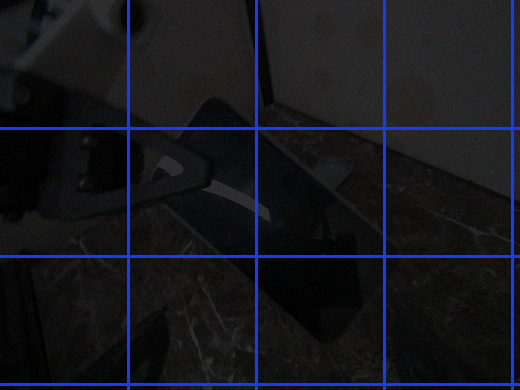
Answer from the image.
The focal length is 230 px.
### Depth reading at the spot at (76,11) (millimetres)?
134

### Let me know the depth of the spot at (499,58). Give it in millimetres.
319

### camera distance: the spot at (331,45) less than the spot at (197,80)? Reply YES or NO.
YES

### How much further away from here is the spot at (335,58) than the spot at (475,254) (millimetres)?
191

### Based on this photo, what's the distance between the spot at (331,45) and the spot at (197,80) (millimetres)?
352

